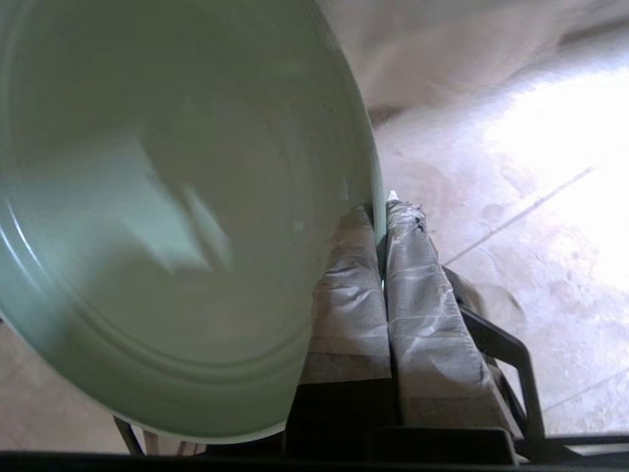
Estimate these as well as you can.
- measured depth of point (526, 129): 0.598 m
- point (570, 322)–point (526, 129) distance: 0.324 m
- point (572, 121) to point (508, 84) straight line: 0.107 m
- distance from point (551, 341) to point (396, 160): 0.400 m
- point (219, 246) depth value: 0.190 m
